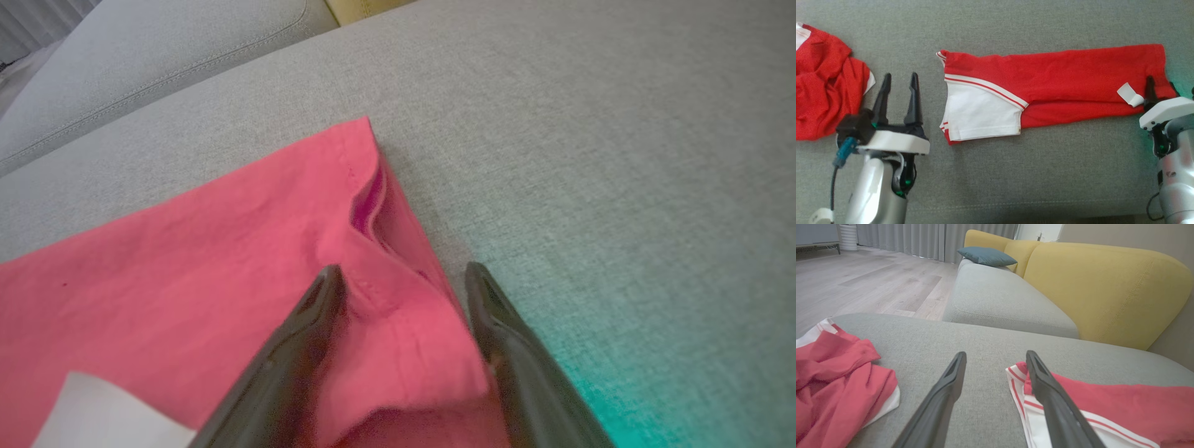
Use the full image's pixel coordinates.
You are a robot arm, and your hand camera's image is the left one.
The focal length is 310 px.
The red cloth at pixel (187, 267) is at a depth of 11.7 cm.
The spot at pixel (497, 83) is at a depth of 14.9 cm.
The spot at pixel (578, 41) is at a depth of 15.9 cm.
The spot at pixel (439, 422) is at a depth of 8.0 cm.
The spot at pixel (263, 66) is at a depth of 22.9 cm.
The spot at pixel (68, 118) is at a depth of 38.0 cm.
